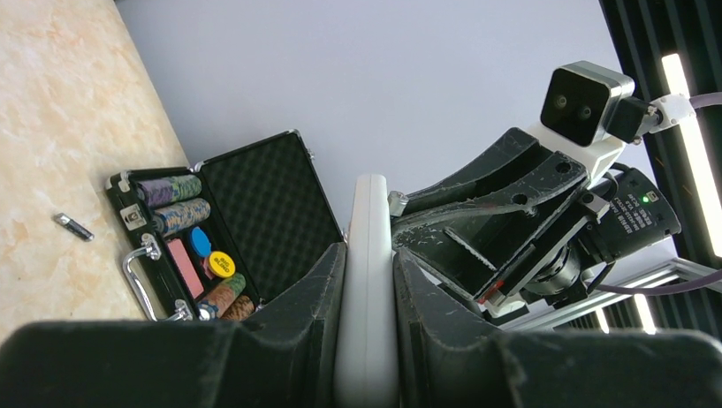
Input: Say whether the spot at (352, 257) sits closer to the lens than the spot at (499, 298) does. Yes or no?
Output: Yes
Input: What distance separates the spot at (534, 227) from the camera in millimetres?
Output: 218 millimeters
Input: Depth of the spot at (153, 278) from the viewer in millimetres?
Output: 504 millimeters
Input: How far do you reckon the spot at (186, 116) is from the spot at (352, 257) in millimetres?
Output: 818 millimeters
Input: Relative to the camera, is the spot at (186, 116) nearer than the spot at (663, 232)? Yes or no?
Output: No
